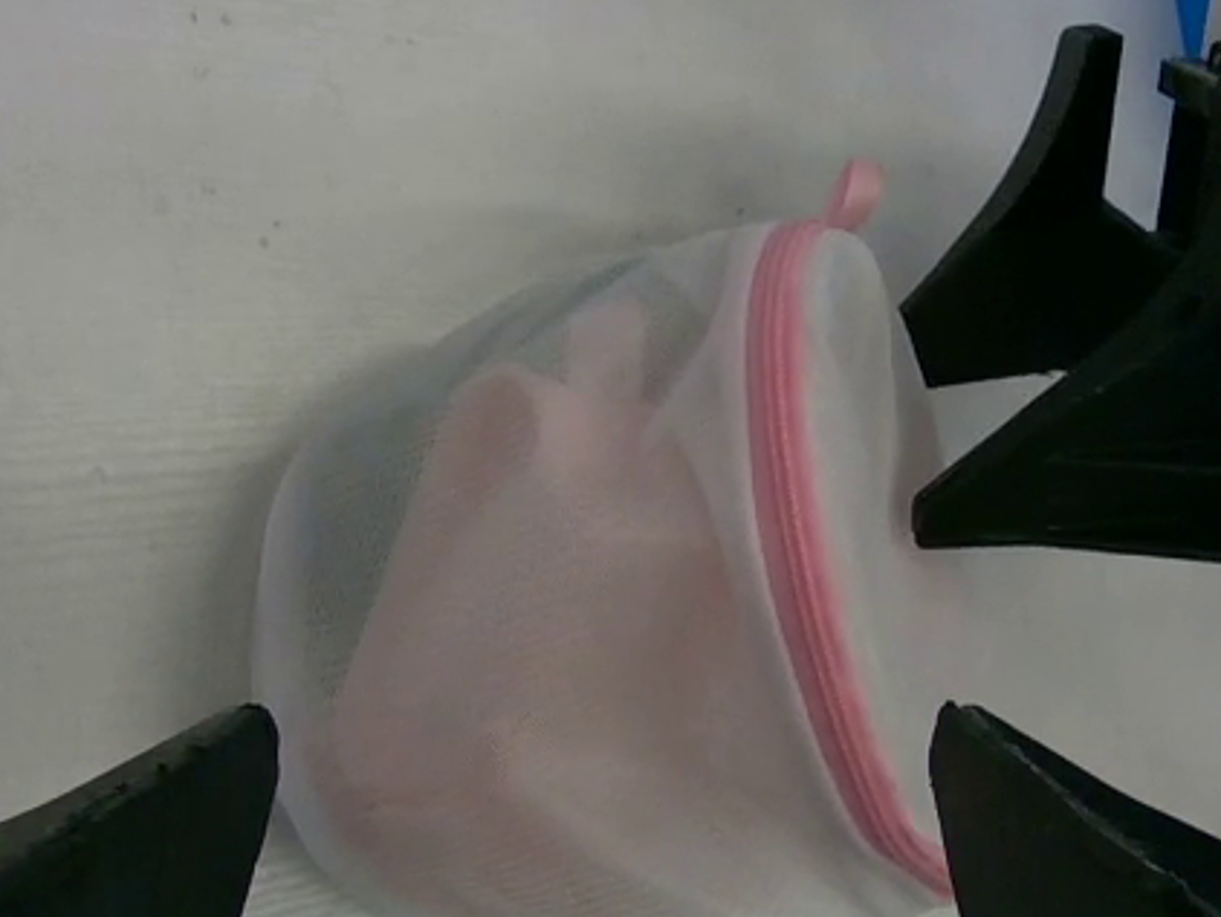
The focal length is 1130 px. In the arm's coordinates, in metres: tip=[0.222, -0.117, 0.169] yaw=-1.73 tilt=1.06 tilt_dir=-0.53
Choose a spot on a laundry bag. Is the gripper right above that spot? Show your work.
Laundry bag: pixel (611, 646)
Spot straight below the gripper: (384, 681)
Gap right in the picture ~ 0.030 m
Gap up in the picture ~ 0.007 m
Picture right, in the arm's axes = (cos(yaw), sin(yaw)) = (cos(-1.73), sin(-1.73)) = (-0.159, -0.987)
Picture up, in the arm's axes = (-sin(yaw), cos(yaw)) = (0.987, -0.159)
Move = gap right * picture right + gap up * picture up = 0.030 * (-0.159, -0.987) + 0.007 * (0.987, -0.159) = (0.002, -0.031) m
Goal = tip + move = (0.222, -0.117) + (0.002, -0.031) = (0.224, -0.148) m
Length of the move = sqrt(0.002**2 + (-0.031)**2) = 0.031 m
Lined up (within 0.02 m)? 0.031 >= 0.02, so no
